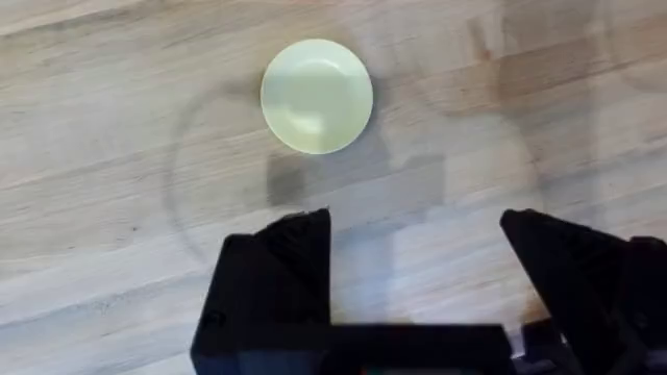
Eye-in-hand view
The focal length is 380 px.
From this photo, how wide is the pale yellow-cream plate, in centimeters?
around 11.6 cm
From the camera, how far is the pale yellow-cream plate, in centimeters?
around 39.2 cm
